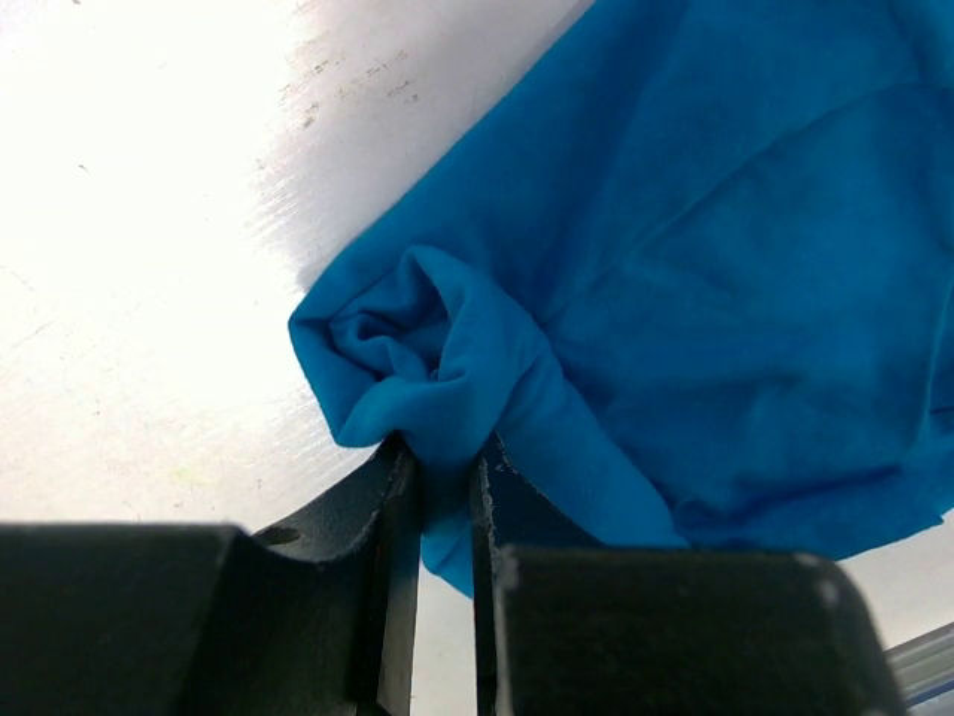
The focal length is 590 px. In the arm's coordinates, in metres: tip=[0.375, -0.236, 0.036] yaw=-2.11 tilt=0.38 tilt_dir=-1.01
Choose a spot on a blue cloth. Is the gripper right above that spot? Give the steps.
Blue cloth: pixel (671, 275)
Going straight down, the gripper lands at: (451, 431)
Offset right in the picture ≈ 0.062 m
Offset up in the picture ≈ 0.033 m
Picture right, in the arm's axes = (cos(yaw), sin(yaw)) = (cos(-2.11), sin(-2.11)) = (-0.513, -0.858)
Picture up, in the arm's axes = (-sin(yaw), cos(yaw)) = (0.858, -0.513)
Move = offset right × picture right + offset up × picture up = 0.062 × (-0.513, -0.858) + 0.033 × (0.858, -0.513) = (-0.003, -0.070) m
Target = tip + move = (0.375, -0.236) + (-0.003, -0.070) = (0.372, -0.306) m
Length of the move = √((-0.003)² + (-0.070)²) = 0.070 m
Lined up (within 0.02 m)? 0.070 ≥ 0.02, so no
